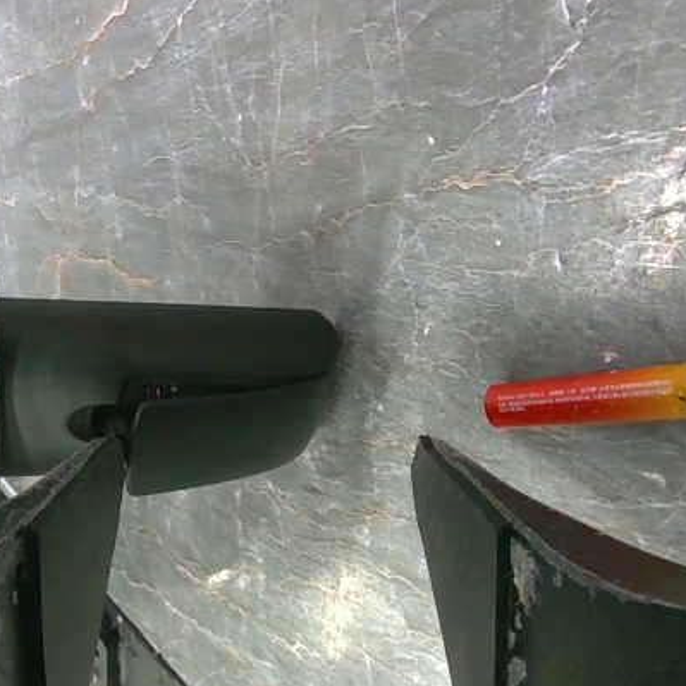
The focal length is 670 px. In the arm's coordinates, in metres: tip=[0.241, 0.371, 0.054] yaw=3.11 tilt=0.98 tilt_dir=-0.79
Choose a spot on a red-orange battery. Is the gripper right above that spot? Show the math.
Red-orange battery: at (676, 389)
Spot straight below the gripper: (397, 407)
Error right in the image ≈ 0.068 m
Error up in the image ≈ 0.022 m
Image right, in the arm's axes = (cos(yaw), sin(yaw)) = (cos(3.11), sin(3.11)) = (-1.000, 0.032)
Image up, in the arm's axes = (-sin(yaw), cos(yaw)) = (-0.032, -1.000)
Move = error right * image right + error up * image up = 0.068 * (-1.000, 0.032) + 0.022 * (-0.032, -1.000) = (-0.069, -0.020) m
New position = tip + move = (0.241, 0.371) + (-0.069, -0.020) = (0.172, 0.351) m
Length of the move = sqrt((-0.069)^2 + (-0.020)^2) = 0.072 m
Lined up (within 0.02 m)? 0.072 >= 0.02, so no
